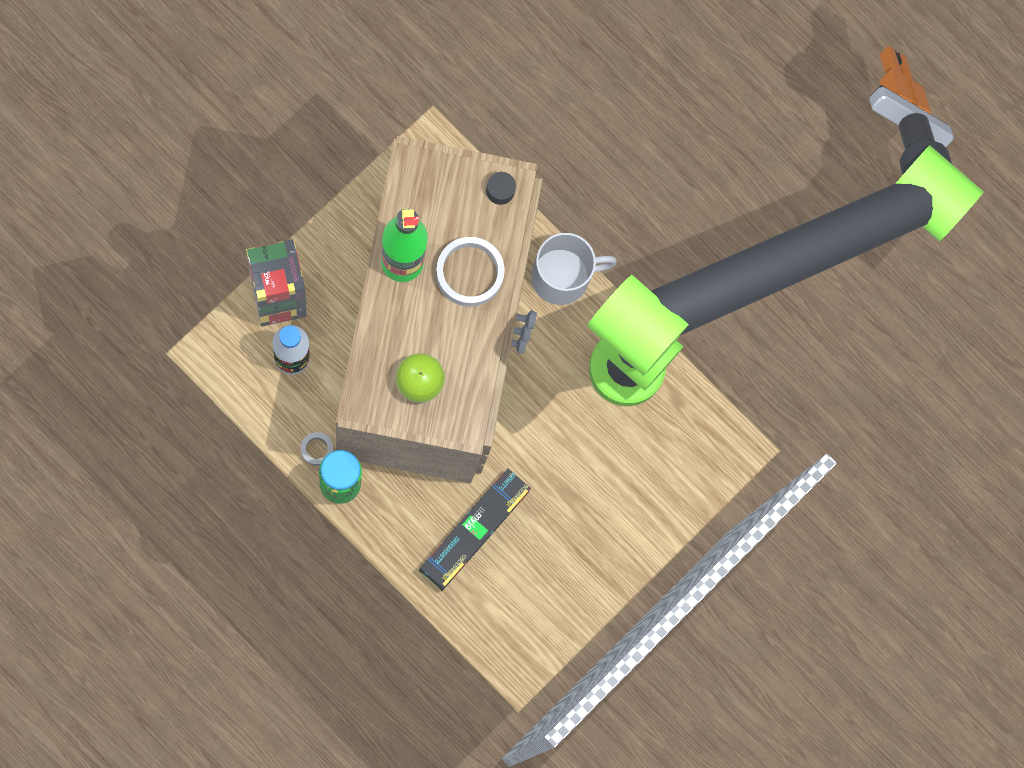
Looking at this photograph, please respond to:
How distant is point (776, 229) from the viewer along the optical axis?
453.3cm

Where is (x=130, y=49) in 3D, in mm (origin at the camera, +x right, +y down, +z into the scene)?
(-700, -614, 4508)

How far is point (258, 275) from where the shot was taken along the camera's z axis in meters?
3.469

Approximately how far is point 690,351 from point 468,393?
3.833 feet

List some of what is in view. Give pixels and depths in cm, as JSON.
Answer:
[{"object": "cylinder", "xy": [500, 188], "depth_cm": 340.5}, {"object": "box", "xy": [277, 282], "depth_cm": 347.0}]

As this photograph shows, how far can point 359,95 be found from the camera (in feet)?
14.840

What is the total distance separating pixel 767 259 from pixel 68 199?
179.0 centimetres

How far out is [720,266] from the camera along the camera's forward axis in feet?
10.015

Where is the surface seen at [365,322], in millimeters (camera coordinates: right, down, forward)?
(-202, -85, 3386)

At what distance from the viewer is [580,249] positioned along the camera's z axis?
3662mm

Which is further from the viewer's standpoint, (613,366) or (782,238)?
(613,366)

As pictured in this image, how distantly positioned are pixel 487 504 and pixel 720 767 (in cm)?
99.2

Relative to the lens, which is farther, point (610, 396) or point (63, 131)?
point (63, 131)

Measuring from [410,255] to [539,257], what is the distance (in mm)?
456

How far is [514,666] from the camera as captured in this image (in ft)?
11.775

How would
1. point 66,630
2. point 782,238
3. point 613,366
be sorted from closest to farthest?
1. point 782,238
2. point 613,366
3. point 66,630

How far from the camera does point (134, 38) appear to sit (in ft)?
14.806

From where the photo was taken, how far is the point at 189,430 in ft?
14.394
